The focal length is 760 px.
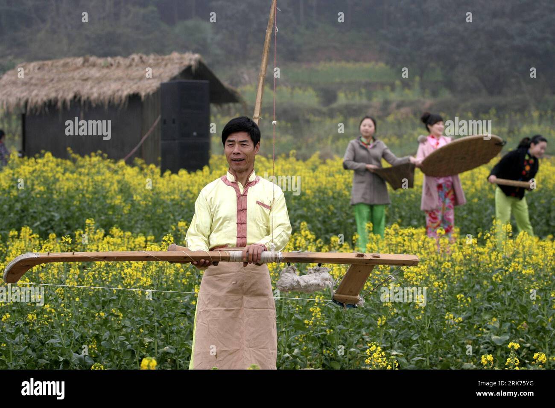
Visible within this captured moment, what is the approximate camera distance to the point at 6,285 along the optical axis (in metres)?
5.90

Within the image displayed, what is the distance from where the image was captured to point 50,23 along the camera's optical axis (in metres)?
38.5

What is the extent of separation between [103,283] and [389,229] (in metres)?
2.93

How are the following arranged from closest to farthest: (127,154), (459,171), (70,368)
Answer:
1. (70,368)
2. (459,171)
3. (127,154)

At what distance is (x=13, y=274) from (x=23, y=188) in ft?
20.2

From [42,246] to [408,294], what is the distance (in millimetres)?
3576

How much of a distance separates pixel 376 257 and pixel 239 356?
2.92 feet

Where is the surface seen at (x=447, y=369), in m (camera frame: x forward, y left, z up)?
(4.92, -1.10, -1.07)

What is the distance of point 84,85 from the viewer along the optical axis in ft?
57.7

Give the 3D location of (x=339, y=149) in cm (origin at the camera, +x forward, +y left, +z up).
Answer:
(2658, -217, 190)

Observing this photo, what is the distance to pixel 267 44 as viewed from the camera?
475 centimetres

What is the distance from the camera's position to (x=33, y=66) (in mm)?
19516

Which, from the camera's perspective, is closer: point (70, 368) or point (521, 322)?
point (70, 368)

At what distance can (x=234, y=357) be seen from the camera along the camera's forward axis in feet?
13.1

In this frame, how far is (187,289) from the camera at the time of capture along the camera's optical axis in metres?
5.98

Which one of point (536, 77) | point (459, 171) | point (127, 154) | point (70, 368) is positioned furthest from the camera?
point (536, 77)

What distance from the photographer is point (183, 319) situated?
5.66 meters

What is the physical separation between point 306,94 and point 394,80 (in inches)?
177

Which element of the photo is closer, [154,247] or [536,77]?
[154,247]

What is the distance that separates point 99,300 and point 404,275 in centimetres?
234

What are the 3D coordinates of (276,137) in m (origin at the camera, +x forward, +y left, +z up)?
(28.31, 0.04, 2.47)

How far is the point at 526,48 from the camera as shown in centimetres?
3225

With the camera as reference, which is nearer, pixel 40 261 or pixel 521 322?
pixel 40 261
